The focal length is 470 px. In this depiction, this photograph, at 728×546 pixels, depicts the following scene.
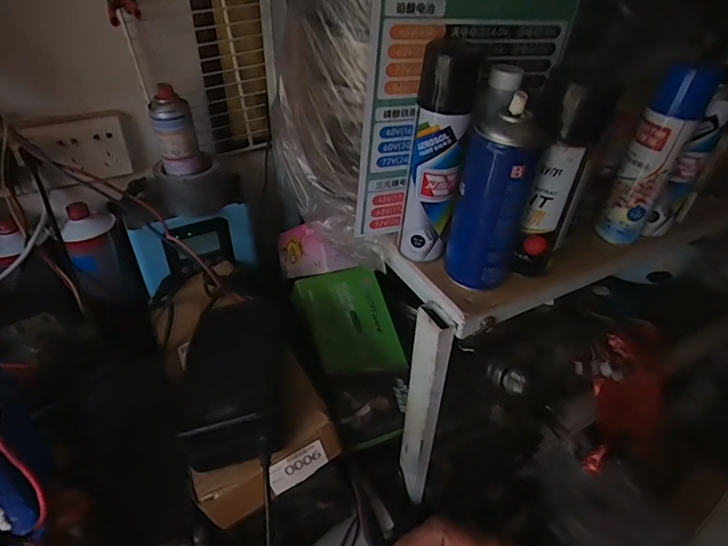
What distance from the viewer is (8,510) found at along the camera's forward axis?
1.006 feet

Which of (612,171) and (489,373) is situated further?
(489,373)

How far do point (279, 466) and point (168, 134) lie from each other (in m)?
0.453

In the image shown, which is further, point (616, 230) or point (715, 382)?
point (715, 382)

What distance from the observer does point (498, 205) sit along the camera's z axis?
0.424m

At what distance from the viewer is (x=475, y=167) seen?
1.395 feet

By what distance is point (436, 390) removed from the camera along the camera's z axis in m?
0.524

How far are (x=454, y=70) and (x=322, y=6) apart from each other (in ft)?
0.484

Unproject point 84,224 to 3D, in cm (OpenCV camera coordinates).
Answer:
(-39.6, -6.9, 67.2)

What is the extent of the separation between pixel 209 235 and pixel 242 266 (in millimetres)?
77

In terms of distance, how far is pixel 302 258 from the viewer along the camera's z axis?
744mm

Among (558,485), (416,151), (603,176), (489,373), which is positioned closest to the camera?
(416,151)

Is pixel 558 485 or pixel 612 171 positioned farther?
pixel 558 485

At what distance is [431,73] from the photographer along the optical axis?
0.410 m

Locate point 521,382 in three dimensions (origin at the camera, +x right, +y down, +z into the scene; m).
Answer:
(0.229, 0.159, 0.687)

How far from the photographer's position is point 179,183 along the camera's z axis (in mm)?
669

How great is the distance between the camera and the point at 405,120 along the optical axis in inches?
17.78

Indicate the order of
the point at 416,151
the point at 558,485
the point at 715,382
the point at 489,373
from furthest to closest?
the point at 715,382
the point at 558,485
the point at 489,373
the point at 416,151

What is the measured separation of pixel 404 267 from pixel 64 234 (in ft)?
1.571

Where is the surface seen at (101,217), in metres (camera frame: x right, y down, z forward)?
(-0.386, -0.081, 0.697)

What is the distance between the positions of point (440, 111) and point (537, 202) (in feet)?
0.418

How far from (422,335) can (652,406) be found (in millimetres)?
643

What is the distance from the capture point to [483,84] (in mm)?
423
